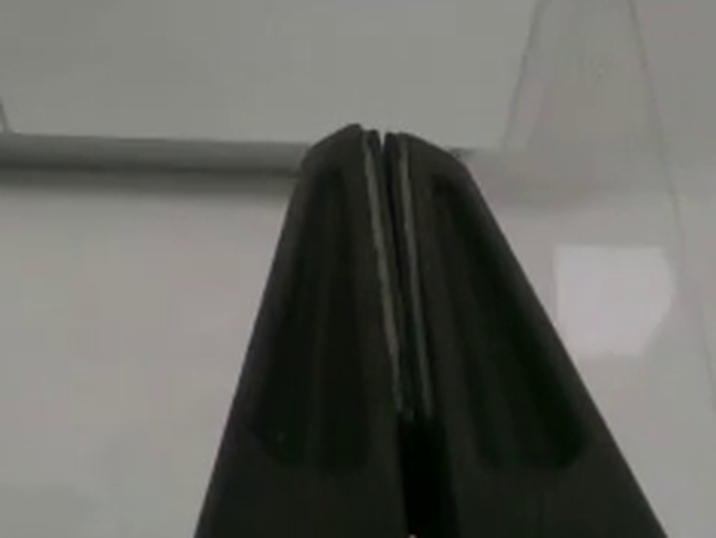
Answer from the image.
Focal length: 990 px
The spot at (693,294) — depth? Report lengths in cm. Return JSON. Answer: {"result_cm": 86.1}
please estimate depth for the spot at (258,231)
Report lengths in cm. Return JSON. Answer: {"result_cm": 85.9}
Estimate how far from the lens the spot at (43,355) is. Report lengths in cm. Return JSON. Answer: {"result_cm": 78.3}
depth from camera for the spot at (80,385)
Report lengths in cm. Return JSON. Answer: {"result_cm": 77.3}
